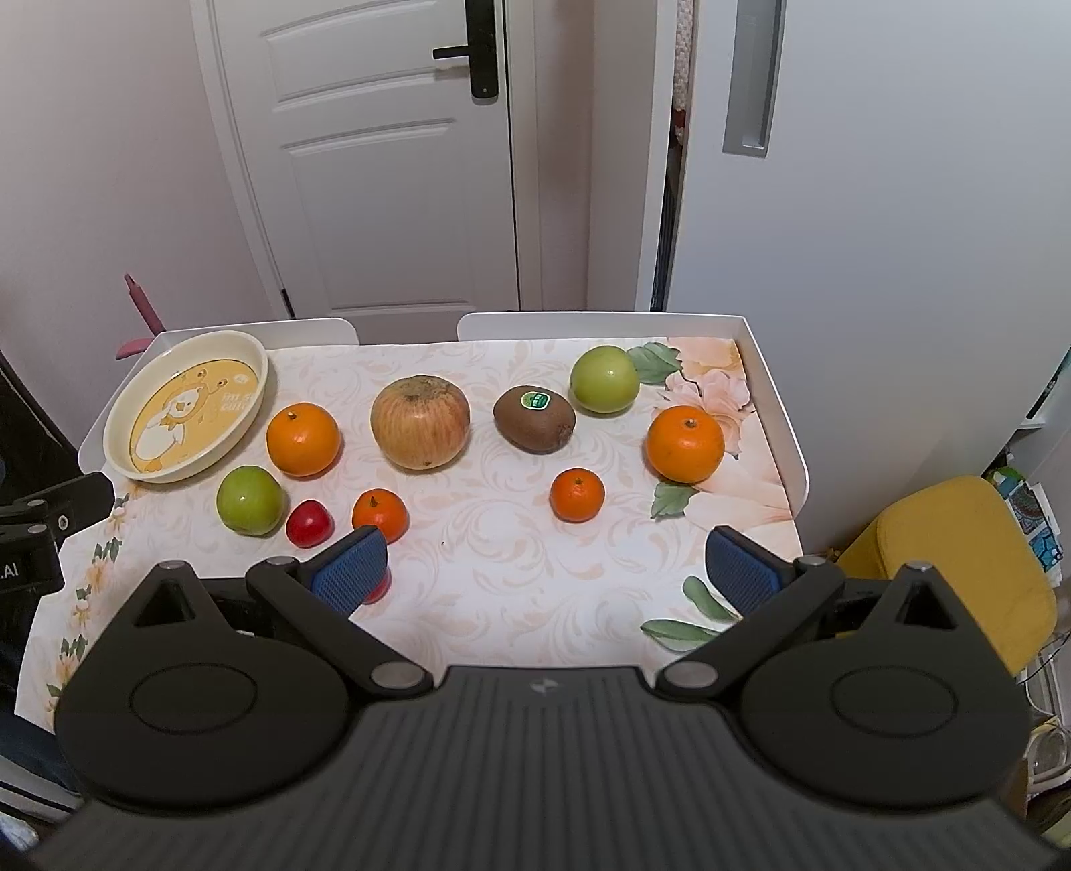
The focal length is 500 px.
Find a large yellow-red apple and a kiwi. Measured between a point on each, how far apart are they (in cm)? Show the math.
Large yellow-red apple: pixel (420, 421), depth: about 33.9 cm
Kiwi: pixel (534, 419), depth: about 37.1 cm
Gap across the image: about 7.8 cm
Depth gap = 37.1 - 33.9 = 3.2 cm
Distance = sqrt(gap across the image^2 + depth gap^2) = sqrt(7.8^2 + 3.2^2) = 8.4 cm
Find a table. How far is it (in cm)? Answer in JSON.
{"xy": [770, 403], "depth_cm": 38.5}
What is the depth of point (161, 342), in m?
0.469
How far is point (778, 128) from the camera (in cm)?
37.7
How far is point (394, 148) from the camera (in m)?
1.124
